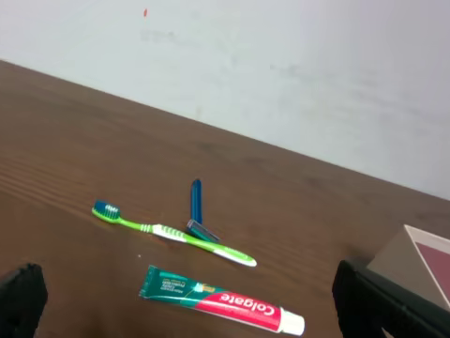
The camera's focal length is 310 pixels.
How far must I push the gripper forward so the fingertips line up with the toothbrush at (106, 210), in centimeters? roughly 20.5 cm
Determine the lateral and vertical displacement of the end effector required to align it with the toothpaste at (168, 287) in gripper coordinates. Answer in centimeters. left: 1.2 cm / down: 13.9 cm
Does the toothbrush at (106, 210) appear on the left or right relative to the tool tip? left
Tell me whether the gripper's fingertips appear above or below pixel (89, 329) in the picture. above
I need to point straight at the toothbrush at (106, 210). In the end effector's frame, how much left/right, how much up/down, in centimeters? left: 8.1 cm / down: 11.2 cm
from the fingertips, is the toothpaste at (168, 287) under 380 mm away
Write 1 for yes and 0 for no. 1
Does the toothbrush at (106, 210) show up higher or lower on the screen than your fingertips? higher
